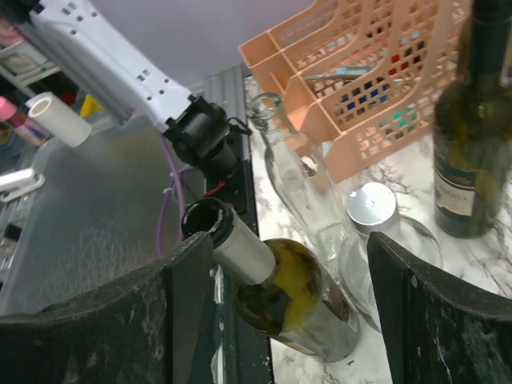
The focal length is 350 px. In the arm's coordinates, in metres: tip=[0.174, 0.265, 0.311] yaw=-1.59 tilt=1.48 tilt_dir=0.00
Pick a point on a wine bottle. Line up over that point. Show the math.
Wine bottle: at (290, 302)
Where the gripper would land: (373, 357)
Offset right in the picture ≈ -0.035 m
Offset up in the picture ≈ 0.007 m
Picture right, in the arm's axes = (cos(yaw), sin(yaw)) = (cos(-1.59), sin(-1.59)) = (-0.019, -1.000)
Picture up, in the arm's axes = (-sin(yaw), cos(yaw)) = (1.000, -0.019)
Move = offset right · picture right + offset up · picture up = -0.035 · (-0.019, -1.000) + 0.007 · (1.000, -0.019) = (0.008, 0.035) m
Goal = tip + move = (0.174, 0.265) + (0.008, 0.035) = (0.182, 0.300) m
Length of the move = √(0.008² + 0.035²) = 0.036 m
Already lined up (within 0.02 m)? 0.036 ≥ 0.02, so no
